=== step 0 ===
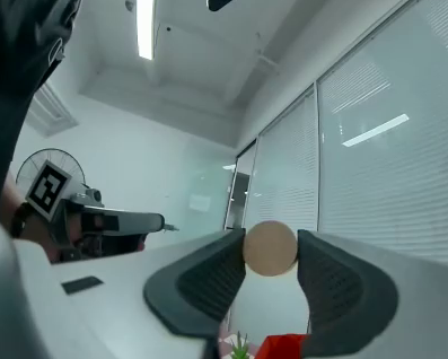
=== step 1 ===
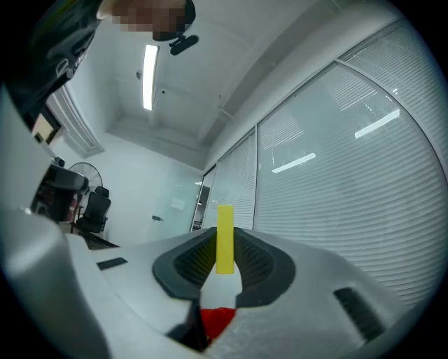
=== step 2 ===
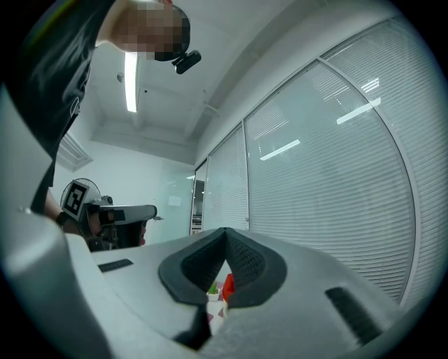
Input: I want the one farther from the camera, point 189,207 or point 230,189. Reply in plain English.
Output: Point 189,207, by depth.
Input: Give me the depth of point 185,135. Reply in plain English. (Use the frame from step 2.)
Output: Point 185,135 sits about 275 centimeters away.
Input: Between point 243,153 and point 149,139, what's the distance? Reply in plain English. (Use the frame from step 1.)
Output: About 249 centimeters, straight-line.
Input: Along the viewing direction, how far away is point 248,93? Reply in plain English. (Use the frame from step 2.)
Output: The camera is 122 centimeters from point 248,93.
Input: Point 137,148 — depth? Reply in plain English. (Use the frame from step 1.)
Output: I'd estimate 203 centimeters.
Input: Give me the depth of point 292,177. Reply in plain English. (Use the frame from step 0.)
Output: 113 centimeters, roughly.
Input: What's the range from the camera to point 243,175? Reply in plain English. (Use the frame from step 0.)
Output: About 274 centimeters from the camera.
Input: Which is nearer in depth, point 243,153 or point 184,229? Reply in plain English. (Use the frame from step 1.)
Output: The closer one is point 243,153.
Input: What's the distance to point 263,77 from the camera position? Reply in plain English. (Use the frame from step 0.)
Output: Somewhere near 233 centimeters.
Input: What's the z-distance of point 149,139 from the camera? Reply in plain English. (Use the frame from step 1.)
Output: Close to 228 centimeters.
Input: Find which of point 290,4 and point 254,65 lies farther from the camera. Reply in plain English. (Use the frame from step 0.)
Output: Point 254,65, it's more distant.
